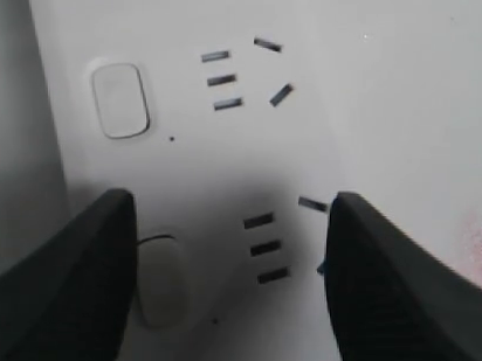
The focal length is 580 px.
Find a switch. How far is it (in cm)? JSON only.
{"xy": [158, 279], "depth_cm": 12.9}
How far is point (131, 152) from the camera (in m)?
0.136
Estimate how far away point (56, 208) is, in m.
0.156
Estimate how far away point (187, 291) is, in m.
0.129
